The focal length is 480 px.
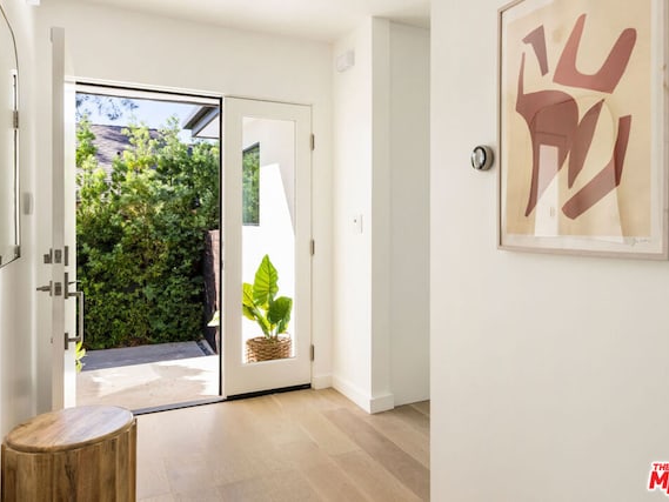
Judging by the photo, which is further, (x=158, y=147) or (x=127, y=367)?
(x=158, y=147)

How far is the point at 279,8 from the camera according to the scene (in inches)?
124

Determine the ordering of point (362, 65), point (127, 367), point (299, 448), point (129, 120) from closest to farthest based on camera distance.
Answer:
point (299, 448) → point (362, 65) → point (127, 367) → point (129, 120)

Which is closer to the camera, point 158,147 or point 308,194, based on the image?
point 308,194

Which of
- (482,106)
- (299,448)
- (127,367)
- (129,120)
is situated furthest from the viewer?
(129,120)

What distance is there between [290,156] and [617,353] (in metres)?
2.83

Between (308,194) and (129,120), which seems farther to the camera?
(129,120)

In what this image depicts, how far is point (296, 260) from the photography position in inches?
147

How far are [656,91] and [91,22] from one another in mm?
3171

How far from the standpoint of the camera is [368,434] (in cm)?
296

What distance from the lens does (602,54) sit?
128 centimetres

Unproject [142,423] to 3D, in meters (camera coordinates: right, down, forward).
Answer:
(-1.24, 1.12, 3.13)

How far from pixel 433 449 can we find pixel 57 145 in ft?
6.44

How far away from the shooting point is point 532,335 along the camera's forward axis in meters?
1.55

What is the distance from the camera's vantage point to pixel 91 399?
363cm

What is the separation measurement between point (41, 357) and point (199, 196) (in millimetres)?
3036

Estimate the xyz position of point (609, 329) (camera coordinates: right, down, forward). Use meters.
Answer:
(0.73, 0.21, 1.31)

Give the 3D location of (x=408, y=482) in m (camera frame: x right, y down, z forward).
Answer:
(0.37, 1.14, 2.40)

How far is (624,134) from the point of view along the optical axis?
122 cm

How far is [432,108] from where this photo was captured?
202cm

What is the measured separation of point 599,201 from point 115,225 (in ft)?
16.8

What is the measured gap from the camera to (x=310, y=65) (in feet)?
12.2

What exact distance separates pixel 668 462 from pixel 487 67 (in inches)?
51.2
